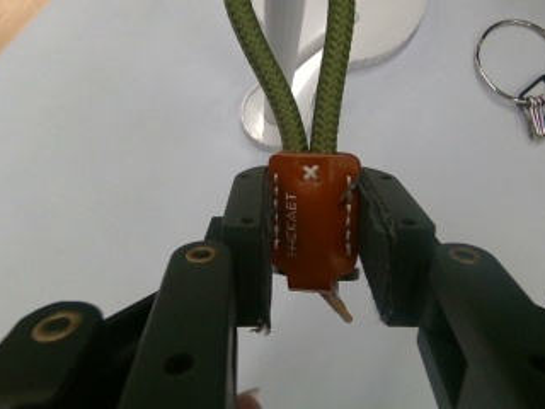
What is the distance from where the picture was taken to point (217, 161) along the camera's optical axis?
31.2 cm

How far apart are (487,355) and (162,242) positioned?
27.4 cm

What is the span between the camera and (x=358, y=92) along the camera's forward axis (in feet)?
1.068

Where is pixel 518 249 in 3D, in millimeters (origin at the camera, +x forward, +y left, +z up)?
(308, -213, -39)

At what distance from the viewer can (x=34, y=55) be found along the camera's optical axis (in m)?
0.322

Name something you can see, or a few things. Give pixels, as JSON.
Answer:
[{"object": "rope", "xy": [283, 97]}]

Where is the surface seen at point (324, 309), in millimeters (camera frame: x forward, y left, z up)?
(295, -42, -84)

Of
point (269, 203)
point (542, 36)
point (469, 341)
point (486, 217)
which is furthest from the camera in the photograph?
point (542, 36)

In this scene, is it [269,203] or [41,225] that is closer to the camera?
[269,203]

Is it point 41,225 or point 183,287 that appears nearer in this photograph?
point 183,287

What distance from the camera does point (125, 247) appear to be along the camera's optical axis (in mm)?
298

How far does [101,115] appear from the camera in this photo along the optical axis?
315 mm

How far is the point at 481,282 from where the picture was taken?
0.067 m

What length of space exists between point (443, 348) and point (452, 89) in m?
0.316

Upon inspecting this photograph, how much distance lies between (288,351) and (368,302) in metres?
0.075

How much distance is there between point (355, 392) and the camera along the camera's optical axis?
0.936 feet

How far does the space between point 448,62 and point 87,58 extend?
0.322m

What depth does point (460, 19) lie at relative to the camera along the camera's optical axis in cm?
34.1
